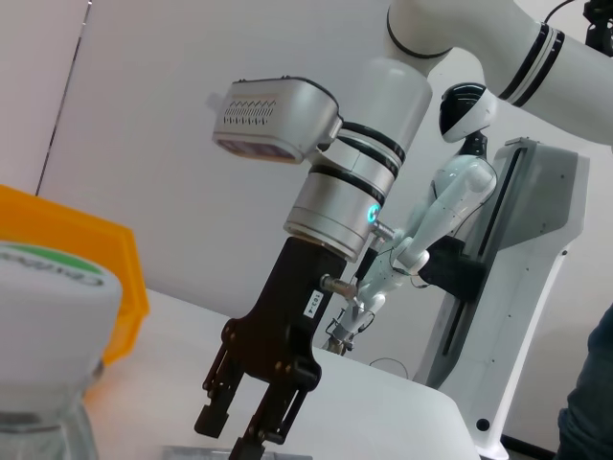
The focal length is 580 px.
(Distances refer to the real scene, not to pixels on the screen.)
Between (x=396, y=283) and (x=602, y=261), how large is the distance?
126.1cm

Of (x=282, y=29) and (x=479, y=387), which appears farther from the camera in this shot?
(x=479, y=387)

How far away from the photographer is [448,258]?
195.2 cm

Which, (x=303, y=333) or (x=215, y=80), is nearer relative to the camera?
(x=303, y=333)

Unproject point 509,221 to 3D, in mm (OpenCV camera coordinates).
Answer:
(683, -35, 1920)

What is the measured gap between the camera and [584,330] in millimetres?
2658

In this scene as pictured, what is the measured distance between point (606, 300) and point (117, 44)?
2520mm

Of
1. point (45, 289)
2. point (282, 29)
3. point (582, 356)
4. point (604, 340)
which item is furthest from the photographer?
point (582, 356)

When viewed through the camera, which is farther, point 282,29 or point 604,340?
point 604,340

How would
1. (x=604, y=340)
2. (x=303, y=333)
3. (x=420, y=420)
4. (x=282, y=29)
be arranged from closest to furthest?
(x=303, y=333) < (x=420, y=420) < (x=282, y=29) < (x=604, y=340)

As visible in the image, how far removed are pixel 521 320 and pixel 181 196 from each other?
146.4 centimetres

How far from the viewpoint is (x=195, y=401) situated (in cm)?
48.6

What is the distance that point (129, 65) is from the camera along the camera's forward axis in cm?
77.3

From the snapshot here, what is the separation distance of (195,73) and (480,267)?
1.432 metres

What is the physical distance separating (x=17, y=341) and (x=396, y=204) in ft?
8.457

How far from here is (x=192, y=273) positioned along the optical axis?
79.5cm

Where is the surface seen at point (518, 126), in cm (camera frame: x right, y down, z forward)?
(94.3, -46.1, 254.2)

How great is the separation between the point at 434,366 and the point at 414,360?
0.512 meters

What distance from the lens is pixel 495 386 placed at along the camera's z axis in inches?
76.37

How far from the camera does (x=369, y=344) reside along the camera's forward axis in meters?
2.547

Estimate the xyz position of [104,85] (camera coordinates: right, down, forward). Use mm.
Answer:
(-258, -194, 777)

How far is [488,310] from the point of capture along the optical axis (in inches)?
76.54

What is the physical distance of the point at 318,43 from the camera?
0.756 m
